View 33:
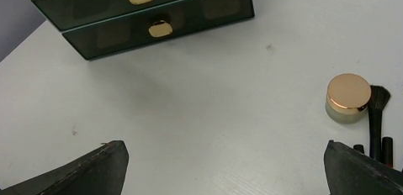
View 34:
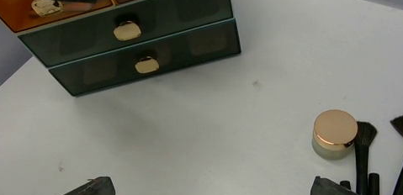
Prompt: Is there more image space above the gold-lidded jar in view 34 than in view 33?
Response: yes

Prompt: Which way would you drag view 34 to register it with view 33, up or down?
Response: up

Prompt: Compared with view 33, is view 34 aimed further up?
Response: yes

